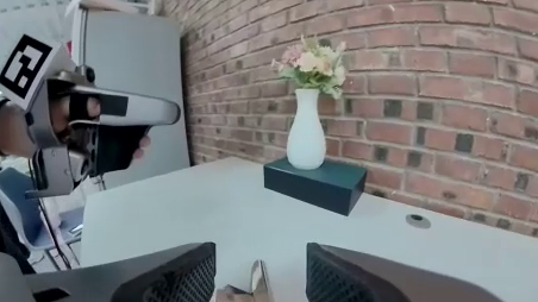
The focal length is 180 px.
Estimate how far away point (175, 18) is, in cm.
103.5
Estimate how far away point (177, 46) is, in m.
0.899
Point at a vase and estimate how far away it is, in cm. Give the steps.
Pixel: (305, 150)
Endpoints: (291, 129), (323, 129)
Size in pixels = 323 - 291 = 32 px
Real size: about 8.2 cm
Depth = focal length * real size / size in pixels = 180 * 8.2 / 32 = 46.1 cm
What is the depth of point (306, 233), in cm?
32.4
